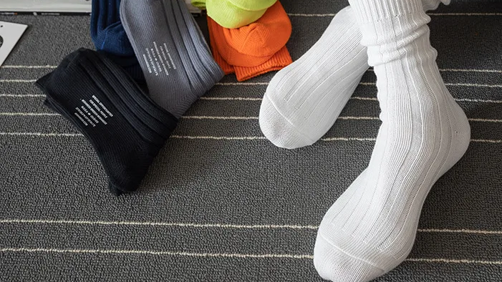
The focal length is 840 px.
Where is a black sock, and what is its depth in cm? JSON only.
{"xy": [109, 114], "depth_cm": 102.9}
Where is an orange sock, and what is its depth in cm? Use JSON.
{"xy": [253, 44], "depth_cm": 109.3}
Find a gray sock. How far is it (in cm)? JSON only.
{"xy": [168, 44], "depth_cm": 109.4}
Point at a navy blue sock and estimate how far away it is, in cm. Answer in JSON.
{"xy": [110, 8], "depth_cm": 115.4}
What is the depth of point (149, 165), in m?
1.004
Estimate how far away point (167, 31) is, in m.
1.104
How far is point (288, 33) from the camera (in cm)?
113.2
